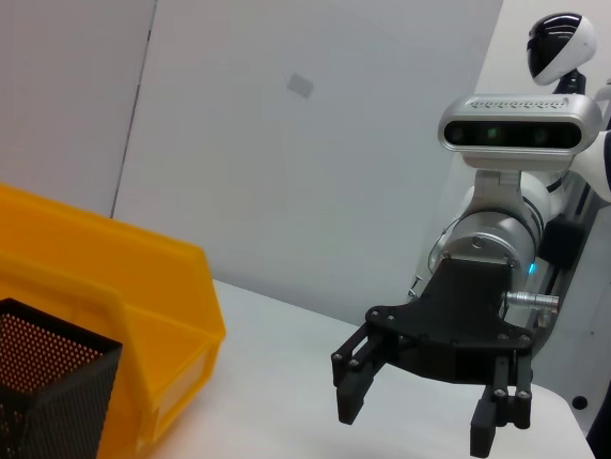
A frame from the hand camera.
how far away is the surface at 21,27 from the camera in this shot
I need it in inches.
Maybe 22.4 inches.

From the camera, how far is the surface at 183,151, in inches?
The surface at 183,151 sits about 32.4 inches away.

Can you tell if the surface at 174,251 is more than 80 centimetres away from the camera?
no

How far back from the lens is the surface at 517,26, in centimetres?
Looks like 227.4 centimetres.

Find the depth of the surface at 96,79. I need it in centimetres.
About 71.5 centimetres.

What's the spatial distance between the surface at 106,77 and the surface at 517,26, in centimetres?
Estimated: 188.2 centimetres.

